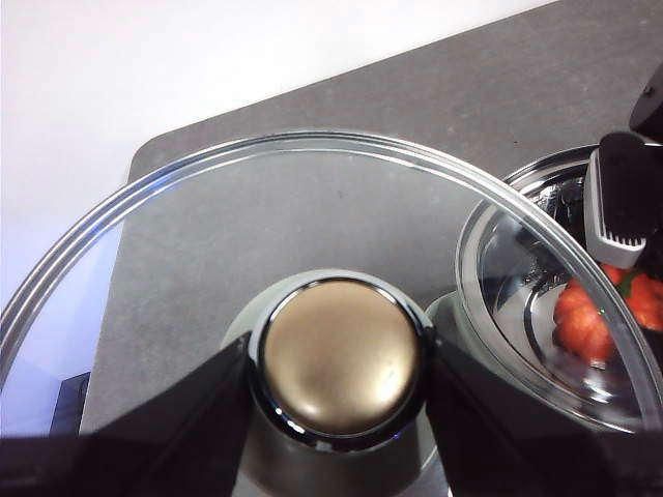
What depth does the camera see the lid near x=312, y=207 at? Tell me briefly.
64.1 cm.
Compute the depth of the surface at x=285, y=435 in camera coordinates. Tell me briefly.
10.4 cm from the camera.
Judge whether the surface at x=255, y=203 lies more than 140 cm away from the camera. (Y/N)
N
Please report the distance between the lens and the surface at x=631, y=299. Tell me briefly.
33.8 cm from the camera.
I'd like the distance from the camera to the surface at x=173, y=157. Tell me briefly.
81.6 cm, roughly.
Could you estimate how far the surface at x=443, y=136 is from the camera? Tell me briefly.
66.0 cm from the camera.
